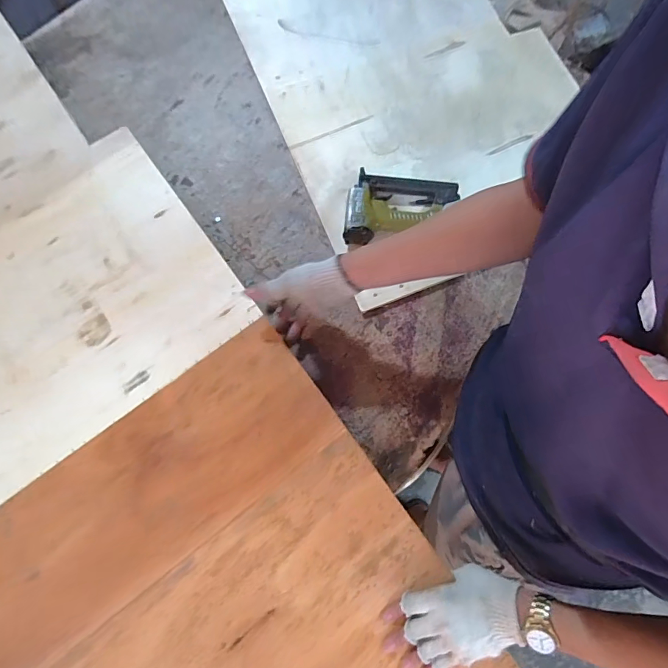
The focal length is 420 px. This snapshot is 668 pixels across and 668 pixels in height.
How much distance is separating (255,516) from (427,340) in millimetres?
362

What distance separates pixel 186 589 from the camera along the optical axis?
555mm

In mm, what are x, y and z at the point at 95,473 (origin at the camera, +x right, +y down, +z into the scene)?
(-322, 194, 618)

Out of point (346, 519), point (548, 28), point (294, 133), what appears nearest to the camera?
point (346, 519)

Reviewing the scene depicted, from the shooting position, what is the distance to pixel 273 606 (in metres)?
0.53

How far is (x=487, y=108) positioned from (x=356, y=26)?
292mm

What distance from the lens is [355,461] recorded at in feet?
1.84

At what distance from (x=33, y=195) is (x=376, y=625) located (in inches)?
32.38

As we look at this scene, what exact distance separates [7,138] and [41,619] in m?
0.76

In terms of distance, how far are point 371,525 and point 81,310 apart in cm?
53.0

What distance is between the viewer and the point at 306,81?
815 millimetres

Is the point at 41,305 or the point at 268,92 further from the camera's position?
the point at 268,92

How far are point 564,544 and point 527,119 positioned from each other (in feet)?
2.31

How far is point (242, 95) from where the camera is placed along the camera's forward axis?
825mm

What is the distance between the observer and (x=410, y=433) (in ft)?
2.09

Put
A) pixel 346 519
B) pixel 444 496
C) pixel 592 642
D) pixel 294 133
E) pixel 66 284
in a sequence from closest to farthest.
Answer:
pixel 592 642 → pixel 346 519 → pixel 444 496 → pixel 66 284 → pixel 294 133

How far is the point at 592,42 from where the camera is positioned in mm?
1527

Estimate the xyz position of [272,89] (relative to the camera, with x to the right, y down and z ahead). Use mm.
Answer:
(-103, -442, 819)

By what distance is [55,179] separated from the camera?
29.67 inches

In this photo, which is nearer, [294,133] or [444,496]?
[444,496]

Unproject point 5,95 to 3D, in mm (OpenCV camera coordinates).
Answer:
(-559, -408, 837)

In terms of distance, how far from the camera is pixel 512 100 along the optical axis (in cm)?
75.9
